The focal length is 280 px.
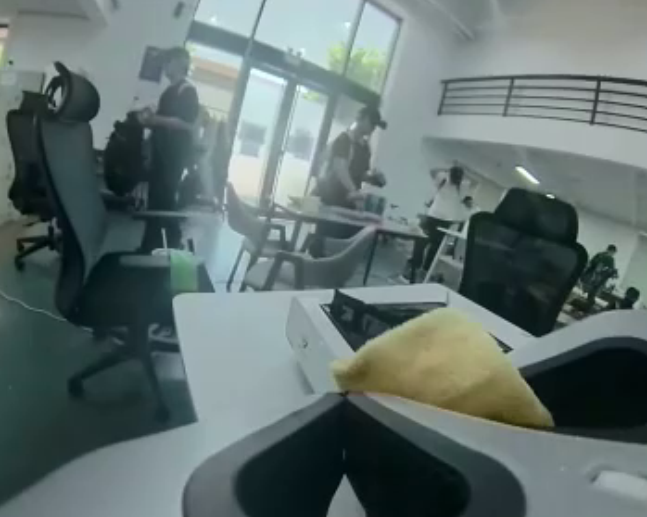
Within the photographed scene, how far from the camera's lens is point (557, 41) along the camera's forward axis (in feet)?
9.381

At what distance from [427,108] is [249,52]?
3.403 meters

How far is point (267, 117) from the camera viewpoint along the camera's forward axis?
4059 mm

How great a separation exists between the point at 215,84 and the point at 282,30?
1.344 m

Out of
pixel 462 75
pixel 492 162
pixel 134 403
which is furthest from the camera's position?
pixel 492 162

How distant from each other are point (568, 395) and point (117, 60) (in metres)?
4.476

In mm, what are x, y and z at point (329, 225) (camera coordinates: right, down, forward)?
(32, -201, 1676)

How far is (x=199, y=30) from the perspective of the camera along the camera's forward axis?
10.182 ft

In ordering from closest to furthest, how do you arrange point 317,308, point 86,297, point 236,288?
point 317,308
point 86,297
point 236,288

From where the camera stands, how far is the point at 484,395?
90mm

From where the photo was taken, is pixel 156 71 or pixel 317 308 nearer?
pixel 317 308

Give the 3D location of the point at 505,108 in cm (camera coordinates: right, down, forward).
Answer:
(298.9, -251.5, 376.8)

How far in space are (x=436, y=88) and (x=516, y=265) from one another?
17.386ft

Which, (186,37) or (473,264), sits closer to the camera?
(473,264)

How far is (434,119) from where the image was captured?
498.7cm

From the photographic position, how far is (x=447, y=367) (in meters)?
0.098

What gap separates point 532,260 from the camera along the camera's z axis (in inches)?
37.58

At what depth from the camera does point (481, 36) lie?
3.997 metres

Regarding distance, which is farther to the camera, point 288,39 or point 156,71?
point 288,39

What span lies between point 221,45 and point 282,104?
1268mm

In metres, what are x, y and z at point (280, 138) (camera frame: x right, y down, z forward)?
(-0.698, -1.918, 4.251)

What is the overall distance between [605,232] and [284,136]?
6.012 m

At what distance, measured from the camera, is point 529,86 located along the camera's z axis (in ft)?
11.113
